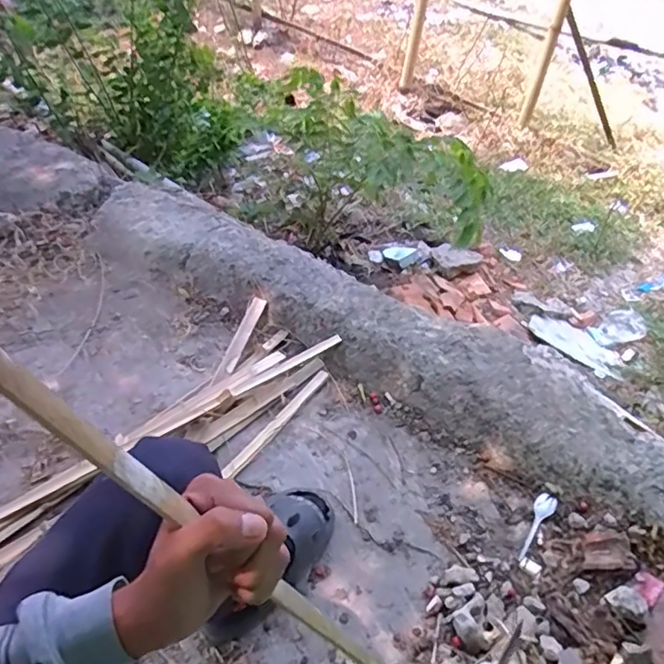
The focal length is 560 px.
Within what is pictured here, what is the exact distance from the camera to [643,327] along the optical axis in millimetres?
2278

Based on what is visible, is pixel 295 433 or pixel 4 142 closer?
pixel 295 433

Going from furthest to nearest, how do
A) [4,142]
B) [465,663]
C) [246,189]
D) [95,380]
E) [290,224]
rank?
[246,189]
[290,224]
[4,142]
[95,380]
[465,663]

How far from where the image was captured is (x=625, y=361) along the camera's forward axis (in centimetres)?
202.0

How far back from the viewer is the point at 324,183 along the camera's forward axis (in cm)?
188.5

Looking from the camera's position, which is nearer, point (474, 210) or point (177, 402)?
point (177, 402)

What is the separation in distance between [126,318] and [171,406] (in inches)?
13.21

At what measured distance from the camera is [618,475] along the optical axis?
1116 millimetres

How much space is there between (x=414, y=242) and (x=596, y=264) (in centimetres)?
89.3

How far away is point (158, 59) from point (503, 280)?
5.483 feet

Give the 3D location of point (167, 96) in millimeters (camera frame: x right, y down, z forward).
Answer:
(-689, -985, 2356)

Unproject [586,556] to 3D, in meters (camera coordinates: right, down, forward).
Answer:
(0.462, 0.407, 1.022)

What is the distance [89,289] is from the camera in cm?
145.3

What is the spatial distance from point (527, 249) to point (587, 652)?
2000mm

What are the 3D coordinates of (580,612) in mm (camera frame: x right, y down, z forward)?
(424, 479, 960)

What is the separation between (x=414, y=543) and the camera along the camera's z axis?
1.051 meters

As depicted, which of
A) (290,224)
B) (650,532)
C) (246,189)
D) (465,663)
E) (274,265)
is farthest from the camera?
(246,189)

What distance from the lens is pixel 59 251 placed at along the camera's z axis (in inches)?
60.25

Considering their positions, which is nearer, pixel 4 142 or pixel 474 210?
pixel 474 210

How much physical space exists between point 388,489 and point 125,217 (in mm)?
1029

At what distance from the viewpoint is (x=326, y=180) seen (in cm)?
186.5

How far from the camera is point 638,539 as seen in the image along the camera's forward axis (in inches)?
41.54

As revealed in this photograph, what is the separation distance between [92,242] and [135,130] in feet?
3.622
